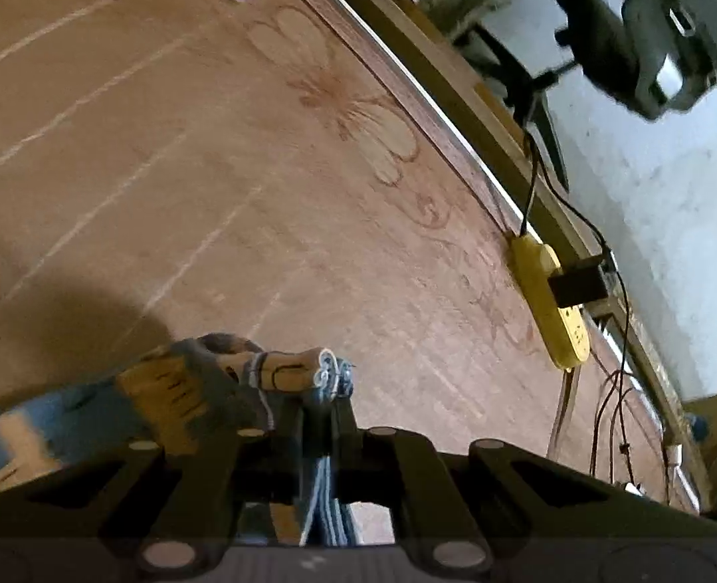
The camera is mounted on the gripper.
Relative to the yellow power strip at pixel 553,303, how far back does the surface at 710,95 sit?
approximately 95.4 cm

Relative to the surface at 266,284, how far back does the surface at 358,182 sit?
approximately 8.5 cm

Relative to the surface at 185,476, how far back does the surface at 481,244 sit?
approximately 41.7 cm

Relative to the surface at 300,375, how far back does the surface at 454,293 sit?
approximately 29.7 cm

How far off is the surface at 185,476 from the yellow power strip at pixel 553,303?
approximately 50.2 cm

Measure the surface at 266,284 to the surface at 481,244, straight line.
approximately 26.5 cm

